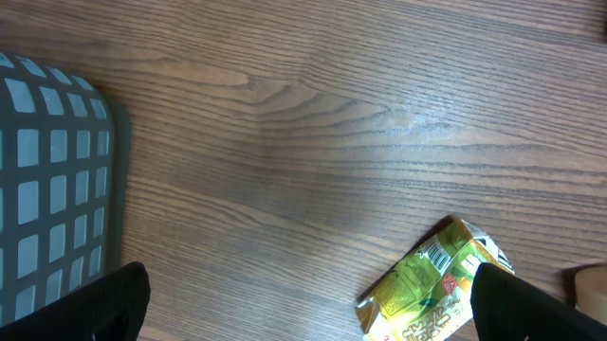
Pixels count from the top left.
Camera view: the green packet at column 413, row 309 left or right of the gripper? right
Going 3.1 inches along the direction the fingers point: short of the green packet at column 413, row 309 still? yep
